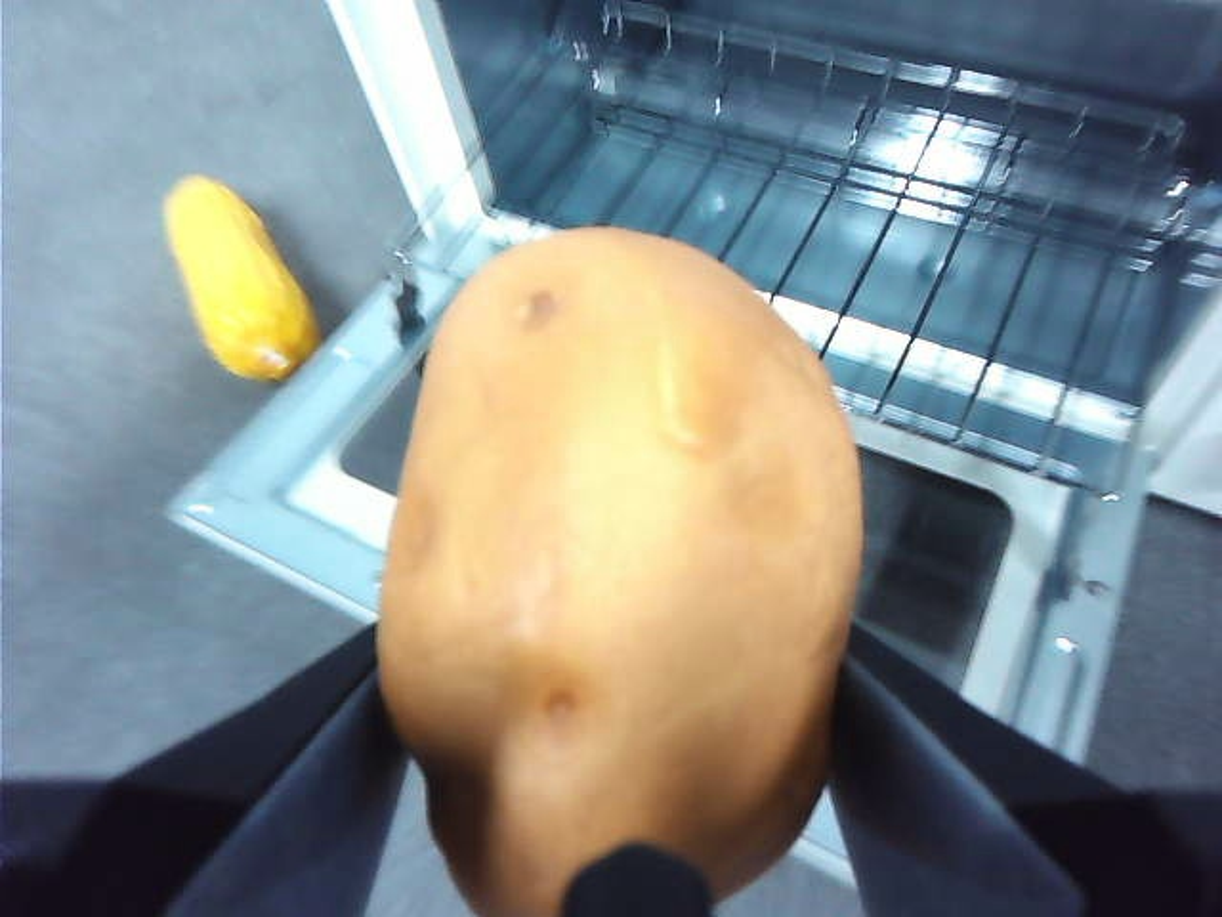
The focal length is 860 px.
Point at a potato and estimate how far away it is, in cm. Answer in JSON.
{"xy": [621, 554], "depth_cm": 7.9}
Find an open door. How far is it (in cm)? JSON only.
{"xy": [308, 488], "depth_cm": 30.2}
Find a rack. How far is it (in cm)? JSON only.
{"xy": [898, 251], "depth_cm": 34.4}
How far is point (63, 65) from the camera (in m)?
0.538
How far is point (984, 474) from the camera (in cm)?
29.1
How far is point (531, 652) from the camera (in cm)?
7.8
